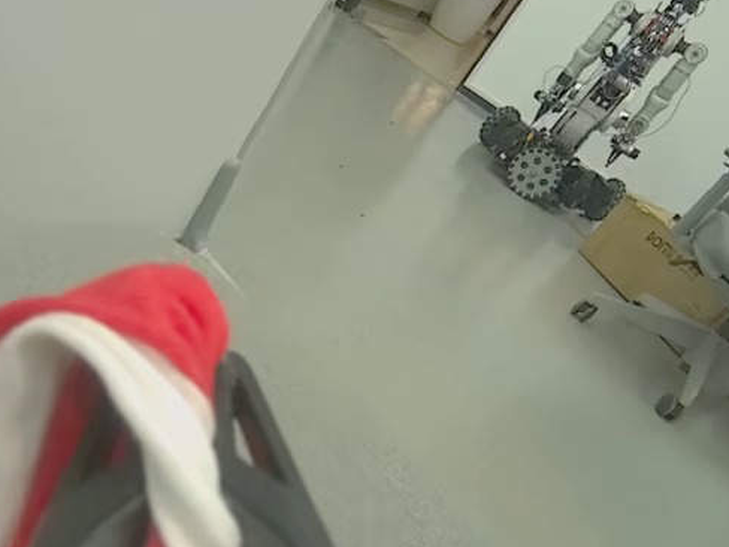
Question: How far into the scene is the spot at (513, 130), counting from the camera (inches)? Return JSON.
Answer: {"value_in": 136.2}

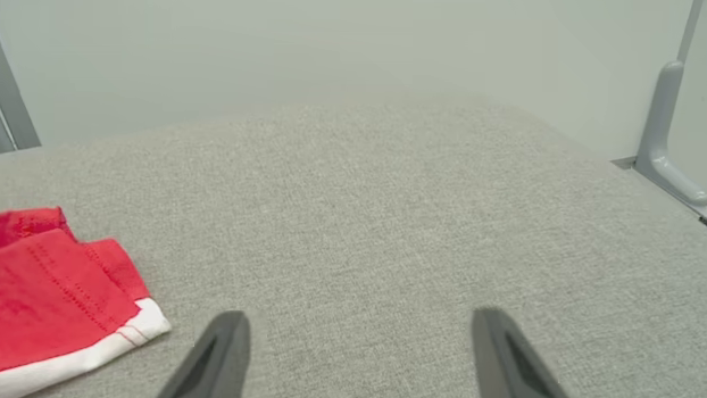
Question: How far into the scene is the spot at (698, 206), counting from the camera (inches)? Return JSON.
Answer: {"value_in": 37.0}

